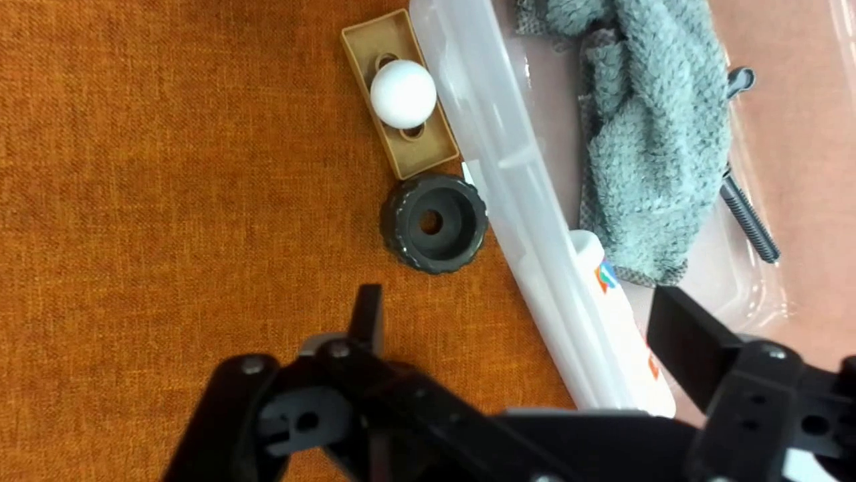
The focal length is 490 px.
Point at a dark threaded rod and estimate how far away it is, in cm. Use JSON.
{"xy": [749, 217], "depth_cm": 35.4}
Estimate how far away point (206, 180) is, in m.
0.272
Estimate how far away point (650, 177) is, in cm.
30.5
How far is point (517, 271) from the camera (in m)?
0.318
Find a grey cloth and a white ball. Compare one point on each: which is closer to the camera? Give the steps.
Grey cloth: pixel (659, 141), depth: about 29.4 cm
White ball: pixel (403, 94), depth: about 26.2 cm
Depths: 26.2 < 29.4
Closer to the camera: white ball
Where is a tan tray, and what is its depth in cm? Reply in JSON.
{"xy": [424, 154], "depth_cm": 30.3}
